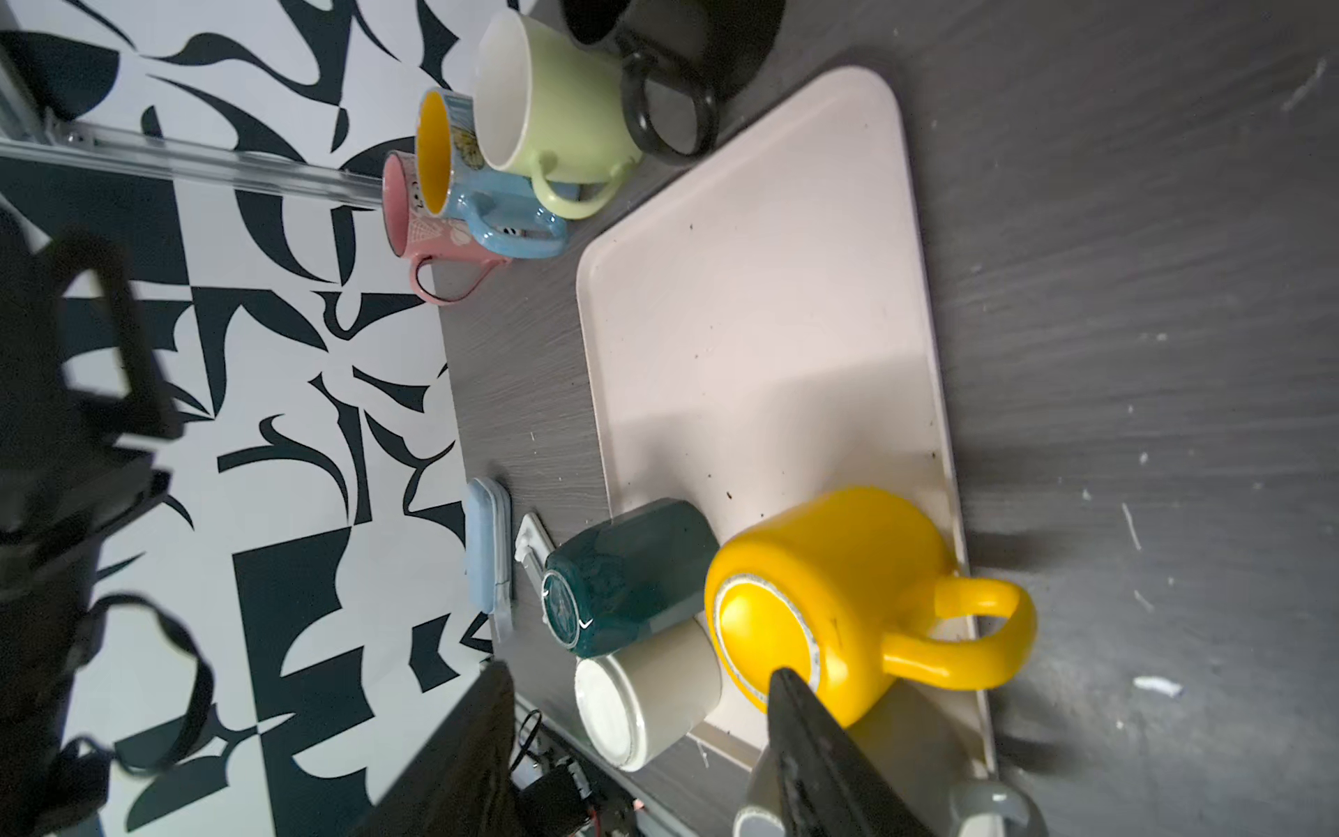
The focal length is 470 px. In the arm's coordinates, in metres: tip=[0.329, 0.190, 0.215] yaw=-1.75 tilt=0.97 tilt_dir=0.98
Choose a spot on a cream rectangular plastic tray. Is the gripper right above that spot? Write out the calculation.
Cream rectangular plastic tray: at (755, 303)
Going straight down, the gripper lands at: (979, 503)
Error right in the picture ~ -0.121 m
Error up in the picture ~ 0.093 m
Picture right, in the arm's axes = (cos(yaw), sin(yaw)) = (cos(-1.75), sin(-1.75)) = (-0.178, -0.984)
Picture up, in the arm's axes = (-sin(yaw), cos(yaw)) = (0.984, -0.178)
Move = error right * picture right + error up * picture up = -0.121 * (-0.178, -0.984) + 0.093 * (0.984, -0.178) = (0.113, 0.103) m
Target = tip + move = (0.329, 0.190) + (0.113, 0.103) = (0.442, 0.293) m
Distance to move = sqrt(0.113**2 + 0.103**2) = 0.153 m
Lined up (within 0.02 m)? 0.153 >= 0.02, so no
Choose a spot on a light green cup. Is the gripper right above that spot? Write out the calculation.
Light green cup: at (551, 129)
Going straight down, the gripper lands at: (979, 503)
Error right in the picture ~ -0.209 m
Error up in the picture ~ 0.194 m
Picture right, in the arm's axes = (cos(yaw), sin(yaw)) = (cos(-1.75), sin(-1.75)) = (-0.178, -0.984)
Picture up, in the arm's axes = (-sin(yaw), cos(yaw)) = (0.984, -0.178)
Move = error right * picture right + error up * picture up = -0.209 * (-0.178, -0.984) + 0.194 * (0.984, -0.178) = (0.228, 0.171) m
Target = tip + move = (0.329, 0.190) + (0.228, 0.171) = (0.557, 0.361) m
Distance to move = sqrt(0.228**2 + 0.171**2) = 0.285 m
Lined up (within 0.02 m)? 0.285 >= 0.02, so no
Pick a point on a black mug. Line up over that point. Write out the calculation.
Black mug: at (699, 44)
Going straight down, the gripper lands at: (979, 503)
Error right in the picture ~ -0.122 m
Error up in the picture ~ 0.214 m
Picture right, in the arm's axes = (cos(yaw), sin(yaw)) = (cos(-1.75), sin(-1.75)) = (-0.178, -0.984)
Picture up, in the arm's axes = (-sin(yaw), cos(yaw)) = (0.984, -0.178)
Move = error right * picture right + error up * picture up = -0.122 * (-0.178, -0.984) + 0.214 * (0.984, -0.178) = (0.232, 0.082) m
Target = tip + move = (0.329, 0.190) + (0.232, 0.082) = (0.561, 0.272) m
Distance to move = sqrt(0.232**2 + 0.082**2) = 0.246 m
Lined up before moving (within 0.02 m)? 0.246 >= 0.02, so no
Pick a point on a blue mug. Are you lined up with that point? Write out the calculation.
Blue mug: at (471, 193)
Going straight down, the gripper lands at: (979, 503)
Error right in the picture ~ -0.305 m
Error up in the picture ~ 0.178 m
Picture right, in the arm's axes = (cos(yaw), sin(yaw)) = (cos(-1.75), sin(-1.75)) = (-0.178, -0.984)
Picture up, in the arm's axes = (-sin(yaw), cos(yaw)) = (0.984, -0.178)
Move = error right * picture right + error up * picture up = -0.305 * (-0.178, -0.984) + 0.178 * (0.984, -0.178) = (0.229, 0.268) m
Target = tip + move = (0.329, 0.190) + (0.229, 0.268) = (0.558, 0.458) m
Distance to move = sqrt(0.229**2 + 0.268**2) = 0.353 m
Lined up (within 0.02 m)? 0.353 >= 0.02, so no
